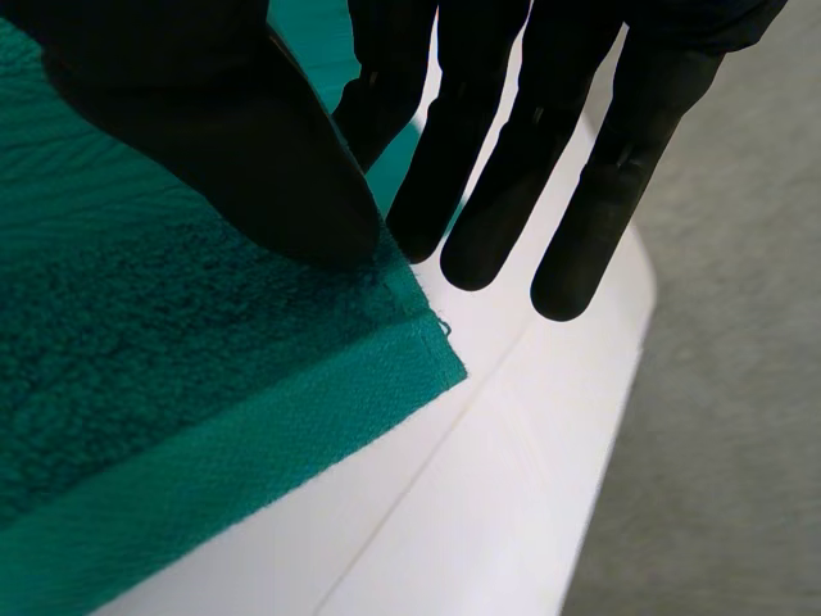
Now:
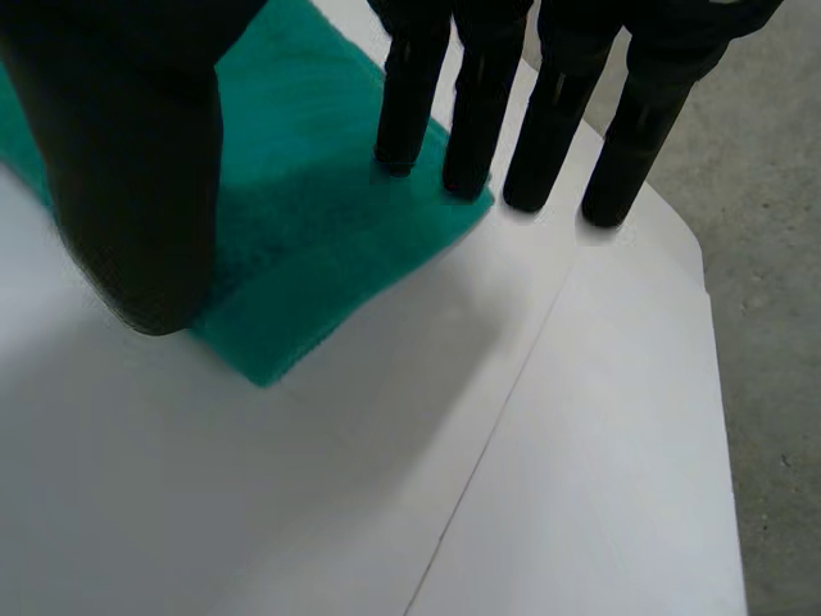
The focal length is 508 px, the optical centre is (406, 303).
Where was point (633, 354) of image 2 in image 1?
[554, 401]
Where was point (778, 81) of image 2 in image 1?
[769, 181]
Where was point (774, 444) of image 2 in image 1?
[653, 467]
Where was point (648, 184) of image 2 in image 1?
[633, 227]
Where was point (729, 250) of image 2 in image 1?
[677, 306]
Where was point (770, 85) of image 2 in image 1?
[762, 181]
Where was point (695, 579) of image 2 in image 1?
[535, 577]
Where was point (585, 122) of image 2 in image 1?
hidden
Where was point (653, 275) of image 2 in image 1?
[599, 329]
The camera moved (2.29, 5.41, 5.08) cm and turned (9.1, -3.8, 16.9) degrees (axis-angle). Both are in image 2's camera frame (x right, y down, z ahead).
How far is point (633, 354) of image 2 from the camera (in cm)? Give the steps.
Same point in image 1: (554, 401)
Lens distortion: small
With the camera's turn undone = (554, 401) rotated by (-9.1, 3.8, -16.9) degrees = (633, 434)
Disparity in y = 434 - 354 = 80 px
Pixels from centre = 434 - 303 = 131 px
Depth = (focal length × move down - pixels from centre × move ahead) / disparity = (508 × 5.41 - 131 × 5.08) / 80 = (2748.28 - 665.48) / 80 = 2082.8 / 80 = 26.0 cm
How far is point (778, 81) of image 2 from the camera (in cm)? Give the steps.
Same point in image 1: (769, 181)
Lens distortion: small
With the camera's turn undone = (769, 181) rotated by (-9.1, 3.8, -16.9) degrees = (764, 154)
Disparity in y = 154 - 81 = 73 px
Pixels from centre = 154 - 303 = -149 px
Depth = (focal length × move down - pixels from centre × move ahead) / disparity = (508 × 5.41 - (-149) × 5.08) / 73 = (2748.28 - (-756.92)) / 73 = 3505.2 / 73 = 48.0 cm
